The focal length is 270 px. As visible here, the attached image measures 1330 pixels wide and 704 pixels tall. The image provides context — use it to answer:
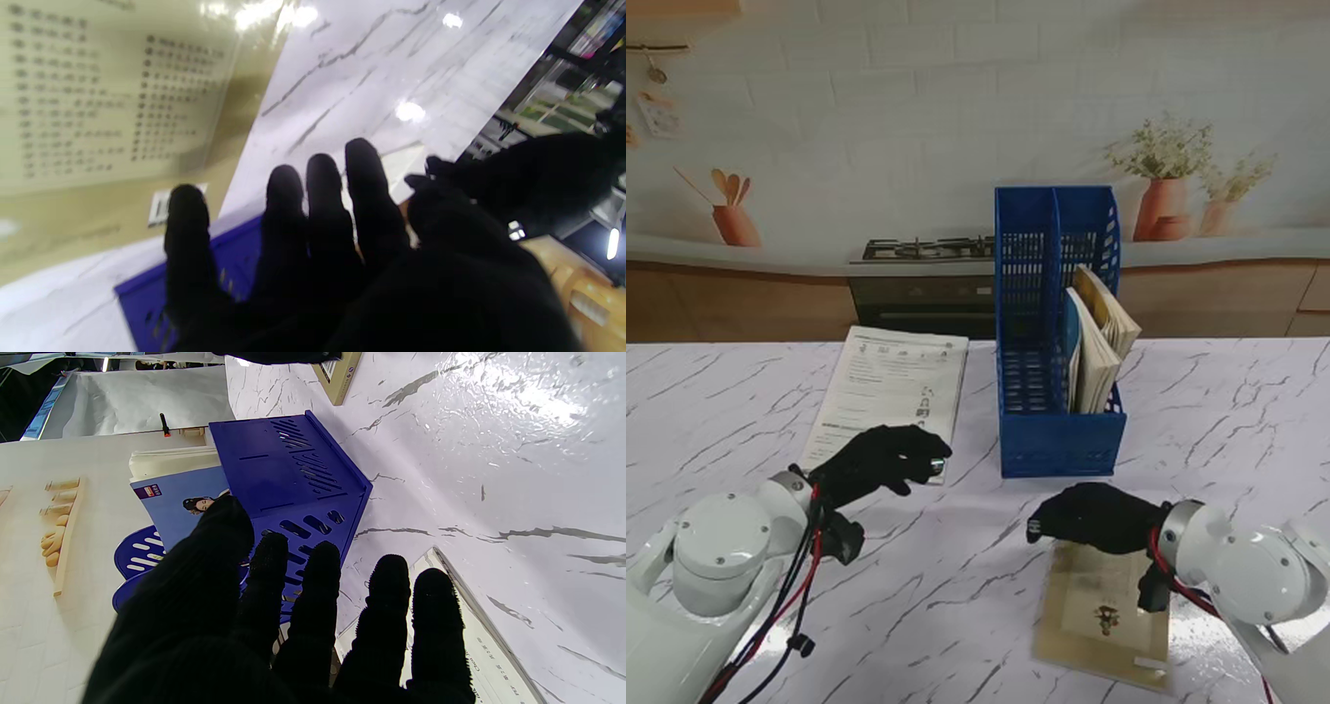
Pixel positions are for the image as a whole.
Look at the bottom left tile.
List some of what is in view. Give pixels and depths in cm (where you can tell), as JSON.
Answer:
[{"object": "blue-covered book", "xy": [176, 498], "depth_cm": 30.0}, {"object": "holder", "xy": [294, 479], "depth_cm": 25.9}, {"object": "booklet", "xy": [470, 645]}]

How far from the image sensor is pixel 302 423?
0.329 m

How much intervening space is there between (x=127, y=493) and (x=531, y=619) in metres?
1.016

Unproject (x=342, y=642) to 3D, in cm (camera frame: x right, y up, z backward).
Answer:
(6.0, -16.0, -40.6)

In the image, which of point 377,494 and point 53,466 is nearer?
point 377,494

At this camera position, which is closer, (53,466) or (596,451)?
(596,451)

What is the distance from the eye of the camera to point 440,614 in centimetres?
12.0

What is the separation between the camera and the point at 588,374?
4.03 inches

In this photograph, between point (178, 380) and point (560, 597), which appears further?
point (178, 380)

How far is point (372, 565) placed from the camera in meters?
0.283

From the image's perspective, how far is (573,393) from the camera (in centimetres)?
10.8

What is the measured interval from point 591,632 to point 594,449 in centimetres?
8.2

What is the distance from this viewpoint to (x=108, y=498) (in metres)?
0.839

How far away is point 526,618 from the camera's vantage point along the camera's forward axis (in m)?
0.146

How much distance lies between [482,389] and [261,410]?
19.32 inches

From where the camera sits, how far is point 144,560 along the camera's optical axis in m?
0.442

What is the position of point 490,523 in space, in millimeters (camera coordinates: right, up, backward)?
(109, 8, -155)

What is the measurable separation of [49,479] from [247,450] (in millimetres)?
988
